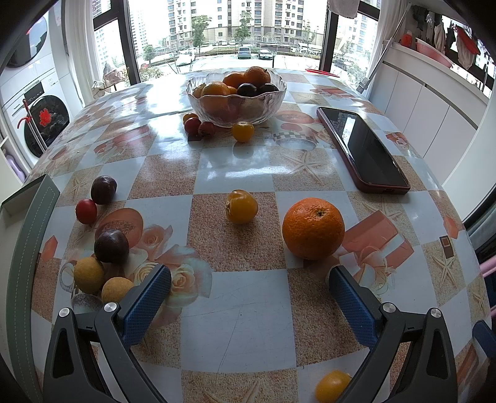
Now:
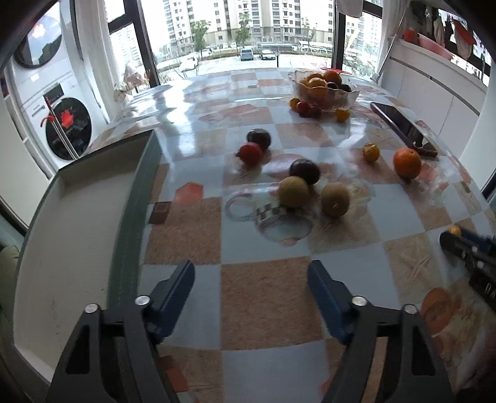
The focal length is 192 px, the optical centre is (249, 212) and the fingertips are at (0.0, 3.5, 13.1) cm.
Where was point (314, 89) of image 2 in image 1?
[203, 99]
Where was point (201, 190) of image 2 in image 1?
[55, 247]
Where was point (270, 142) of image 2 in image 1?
[114, 193]
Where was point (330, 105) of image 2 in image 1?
[234, 117]
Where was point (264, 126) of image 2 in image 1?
[131, 162]
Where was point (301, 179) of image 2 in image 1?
[93, 261]
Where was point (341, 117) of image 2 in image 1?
[240, 136]
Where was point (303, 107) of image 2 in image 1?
[191, 126]
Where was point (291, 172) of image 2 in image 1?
[96, 247]
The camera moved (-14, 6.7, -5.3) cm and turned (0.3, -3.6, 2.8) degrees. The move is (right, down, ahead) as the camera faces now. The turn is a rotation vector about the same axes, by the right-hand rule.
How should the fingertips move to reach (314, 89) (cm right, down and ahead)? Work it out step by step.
Same point in image 1: (203, 99)
Lens distortion: too large to triangulate
Depth: about 23.0 cm
Right of the camera: about 9.7 cm
Down from the camera: about -18.2 cm
Offset = (right, down, depth) - fingertips = (9.7, -18.2, 23.0) - (0.0, 3.5, 13.1) = (9.7, -21.7, 9.9) cm
Would the fingertips close on that exact spot? no
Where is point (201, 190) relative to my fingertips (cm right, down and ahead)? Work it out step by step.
Same point in image 1: (55, 247)
Lens distortion: too large to triangulate
Depth: about 17.8 cm
Right of the camera = (x - centre x) * depth / focal length = (201 - 249) * 17.8 / 192 = -4.5 cm
Down from the camera = (y - centre y) * depth / focal length = (190 - 212) * 17.8 / 192 = -2.0 cm
Offset = (right, down, depth) - fingertips = (-4.5, -2.0, 17.8) - (0.0, 3.5, 13.1) = (-4.5, -5.5, 4.7) cm
Would the fingertips close on that exact spot? no
